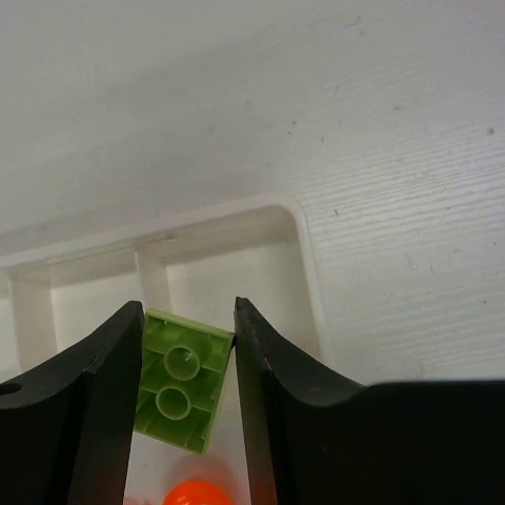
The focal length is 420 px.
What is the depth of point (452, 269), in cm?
21.5
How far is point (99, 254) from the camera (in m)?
0.224
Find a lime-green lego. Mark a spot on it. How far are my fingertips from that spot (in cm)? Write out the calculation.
Where the fingertips would meet: at (189, 309), depth ≈ 14.9 cm
Lime-green lego: at (186, 352), depth ≈ 14.2 cm
Forward = object depth - fingertip depth = 14.2 - 14.9 = -0.7 cm
Right of the fingertips ≈ -0.1 cm
Down from the fingertips ≈ 1.4 cm
Distance = √(forward² + right² + down²) = √((-0.7)² + (-0.1)² + 1.4²) = 1.6 cm
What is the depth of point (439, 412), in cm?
3.2
